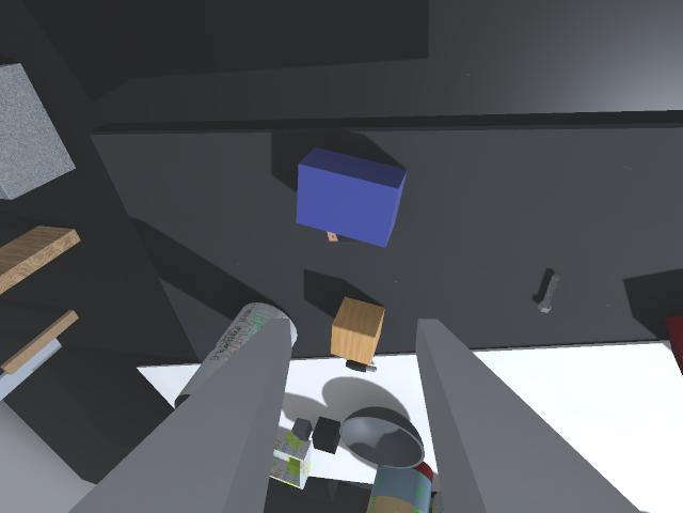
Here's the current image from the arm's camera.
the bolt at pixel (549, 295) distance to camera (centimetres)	28.9
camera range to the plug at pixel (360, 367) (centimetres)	40.0
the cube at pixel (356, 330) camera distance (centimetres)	33.2
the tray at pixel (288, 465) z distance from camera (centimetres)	60.2
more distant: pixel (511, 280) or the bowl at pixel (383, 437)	bowl at pixel (383, 437)
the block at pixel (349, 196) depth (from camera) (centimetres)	26.4
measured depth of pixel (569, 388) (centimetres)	34.0
